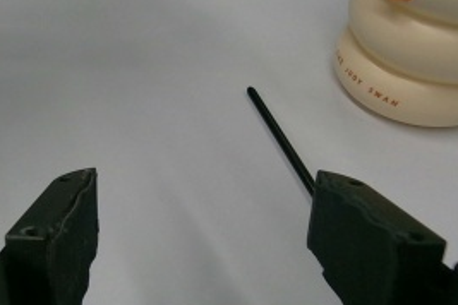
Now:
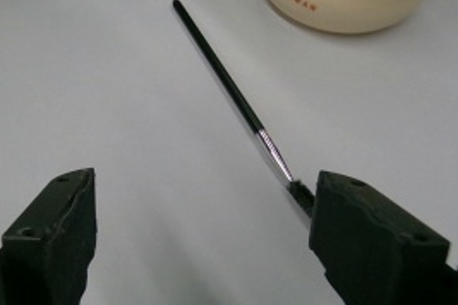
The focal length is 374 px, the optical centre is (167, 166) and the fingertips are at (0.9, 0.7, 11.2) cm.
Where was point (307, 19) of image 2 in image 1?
[388, 112]
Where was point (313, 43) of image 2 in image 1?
[393, 133]
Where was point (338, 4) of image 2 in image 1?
[419, 98]
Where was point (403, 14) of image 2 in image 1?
out of view
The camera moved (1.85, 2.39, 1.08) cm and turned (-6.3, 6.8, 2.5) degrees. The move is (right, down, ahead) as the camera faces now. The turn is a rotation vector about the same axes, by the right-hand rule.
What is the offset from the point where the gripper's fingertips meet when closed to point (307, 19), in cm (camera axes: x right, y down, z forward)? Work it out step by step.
In image 1: (388, 112)
Lens distortion: small
Corrected for the turn = (388, 112) rotated by (6.3, -6.8, -2.5) degrees = (333, 65)
Shift in y = 65 − 19 = 46 px
Pixels from centre = 65 − 166 = -101 px
Depth = (focal length × move down − pixels from centre × move ahead) ÷ shift = (374 × 2.39 − (-101) × 1.08) ÷ 46 = (893.86 − (-109.08)) ÷ 46 = 1002.94 ÷ 46 = 21.8 cm
Right of the camera = (x − centre x) × depth ÷ focal length = (307 − 167) × 21.8 ÷ 374 = 8.2 cm
Down from the camera = (y − centre y) × depth ÷ focal length = (19 − 166) × 21.8 ÷ 374 = -8.6 cm
Offset = (right, down, depth) − fingertips = (8.2, -8.6, 21.8) − (0.9, 0.7, 11.2) = (7.3, -9.3, 10.6) cm
Between the fingers? no
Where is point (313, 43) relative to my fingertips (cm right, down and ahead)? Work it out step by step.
In image 1: (393, 133)
Lens distortion: small
Corrected for the turn = (393, 133) rotated by (6.3, -6.8, -2.5) degrees = (337, 86)
Shift in y = 86 − 43 = 43 px
Pixels from centre = 86 − 166 = -80 px
Depth = (focal length × move down − pixels from centre × move ahead) ÷ shift = (374 × 2.39 − (-80) × 1.08) ÷ 43 = (893.86 − (-86.4)) ÷ 43 = 980.26 ÷ 43 = 22.8 cm
Right of the camera = (x − centre x) × depth ÷ focal length = (313 − 167) × 22.8 ÷ 374 = 8.9 cm
Down from the camera = (y − centre y) × depth ÷ focal length = (43 − 166) × 22.8 ÷ 374 = -7.5 cm
Offset = (right, down, depth) − fingertips = (8.9, -7.5, 22.8) − (0.9, 0.7, 11.2) = (8.0, -8.2, 11.6) cm
Between the fingers? no
